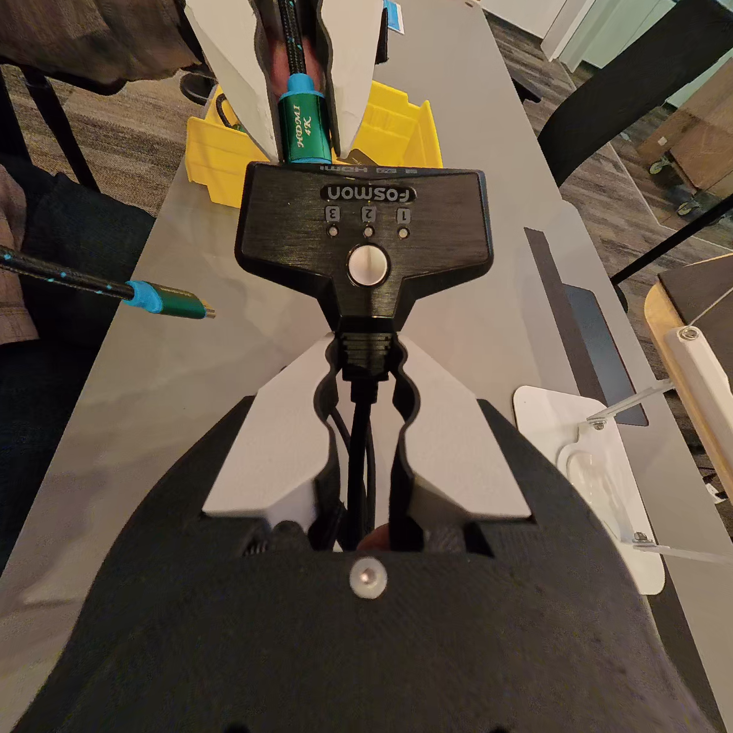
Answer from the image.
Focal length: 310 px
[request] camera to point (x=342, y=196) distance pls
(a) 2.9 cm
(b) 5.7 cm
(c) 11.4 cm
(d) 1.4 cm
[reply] c
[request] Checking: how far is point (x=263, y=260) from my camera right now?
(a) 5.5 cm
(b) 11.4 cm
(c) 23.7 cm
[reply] b
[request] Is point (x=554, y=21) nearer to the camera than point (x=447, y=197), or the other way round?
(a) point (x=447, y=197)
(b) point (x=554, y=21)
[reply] a
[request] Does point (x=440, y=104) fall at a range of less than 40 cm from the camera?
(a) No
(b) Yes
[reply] a
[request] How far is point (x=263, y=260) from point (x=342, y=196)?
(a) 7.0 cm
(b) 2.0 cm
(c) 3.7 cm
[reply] c
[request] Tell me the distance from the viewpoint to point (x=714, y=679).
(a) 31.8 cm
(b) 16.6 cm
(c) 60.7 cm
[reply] a
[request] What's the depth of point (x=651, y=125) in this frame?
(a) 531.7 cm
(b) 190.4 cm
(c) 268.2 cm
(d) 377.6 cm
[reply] d
